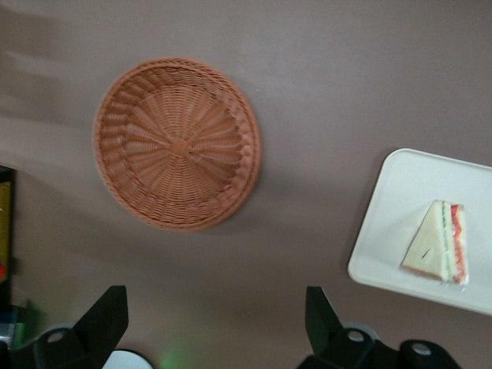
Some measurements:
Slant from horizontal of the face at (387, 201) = 1 degree
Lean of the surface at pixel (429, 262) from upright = 5 degrees
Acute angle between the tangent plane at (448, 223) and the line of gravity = 38 degrees
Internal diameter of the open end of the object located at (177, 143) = 11 in
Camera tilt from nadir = 14 degrees
